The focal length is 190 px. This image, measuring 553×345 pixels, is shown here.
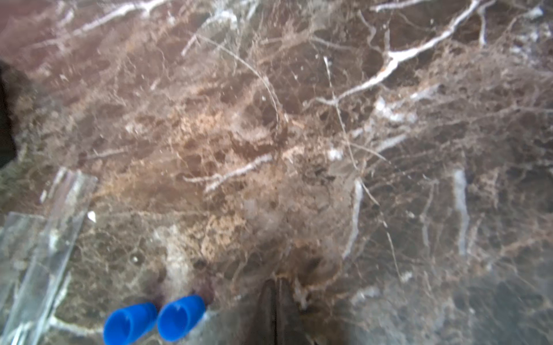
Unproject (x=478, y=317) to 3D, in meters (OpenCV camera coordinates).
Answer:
(0.095, 0.060, 0.089)

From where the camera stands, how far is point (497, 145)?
10.9 centimetres

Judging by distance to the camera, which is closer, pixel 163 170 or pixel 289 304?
pixel 289 304

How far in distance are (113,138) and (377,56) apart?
0.680 feet

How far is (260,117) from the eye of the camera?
0.137m

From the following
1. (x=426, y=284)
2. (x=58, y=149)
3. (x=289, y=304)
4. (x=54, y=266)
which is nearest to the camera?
(x=289, y=304)

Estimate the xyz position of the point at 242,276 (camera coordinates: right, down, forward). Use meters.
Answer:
(-0.017, 0.052, 0.109)

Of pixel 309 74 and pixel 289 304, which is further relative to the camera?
pixel 309 74

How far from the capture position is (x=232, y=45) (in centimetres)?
16.1

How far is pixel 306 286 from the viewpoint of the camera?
10.3 cm

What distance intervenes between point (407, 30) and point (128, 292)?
9.77 inches

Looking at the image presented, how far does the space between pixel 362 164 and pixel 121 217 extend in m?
0.161

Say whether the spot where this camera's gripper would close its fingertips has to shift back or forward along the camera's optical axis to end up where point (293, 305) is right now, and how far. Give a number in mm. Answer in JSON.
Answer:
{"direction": "back", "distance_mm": 24}

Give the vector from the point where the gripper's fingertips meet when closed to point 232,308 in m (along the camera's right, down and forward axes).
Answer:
(-0.023, 0.016, 0.010)

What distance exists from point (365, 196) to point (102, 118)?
20.8 cm

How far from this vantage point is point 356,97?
0.429 feet

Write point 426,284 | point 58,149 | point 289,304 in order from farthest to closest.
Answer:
point 58,149 > point 426,284 > point 289,304

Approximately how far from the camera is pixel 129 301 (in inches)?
4.52

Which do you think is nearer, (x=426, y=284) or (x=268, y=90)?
(x=426, y=284)

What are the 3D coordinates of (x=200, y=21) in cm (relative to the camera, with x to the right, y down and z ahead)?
(-6.7, -13.2, 17.5)

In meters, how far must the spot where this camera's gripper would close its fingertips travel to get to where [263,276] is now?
0.014

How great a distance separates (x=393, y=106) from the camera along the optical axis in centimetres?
12.5

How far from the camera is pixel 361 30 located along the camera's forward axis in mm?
146

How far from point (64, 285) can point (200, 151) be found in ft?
0.383

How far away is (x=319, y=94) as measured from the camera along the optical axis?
13.6 centimetres

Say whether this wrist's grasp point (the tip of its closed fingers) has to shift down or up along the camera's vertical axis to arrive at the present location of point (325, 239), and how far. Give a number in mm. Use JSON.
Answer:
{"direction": "up", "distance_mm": 18}

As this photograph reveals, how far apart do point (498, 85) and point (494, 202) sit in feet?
0.233
